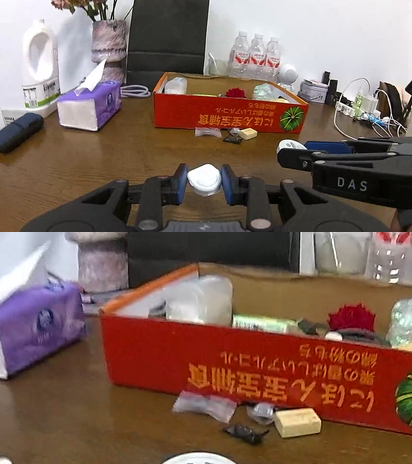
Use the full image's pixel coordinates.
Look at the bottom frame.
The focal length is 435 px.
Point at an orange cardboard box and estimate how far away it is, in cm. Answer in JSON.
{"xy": [291, 387], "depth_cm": 33.6}
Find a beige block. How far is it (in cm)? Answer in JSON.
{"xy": [299, 422], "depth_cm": 31.7}
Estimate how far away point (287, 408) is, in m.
0.348
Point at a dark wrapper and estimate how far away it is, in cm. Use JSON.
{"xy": [246, 432], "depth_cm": 31.9}
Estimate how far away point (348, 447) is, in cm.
30.6
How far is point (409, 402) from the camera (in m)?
0.301
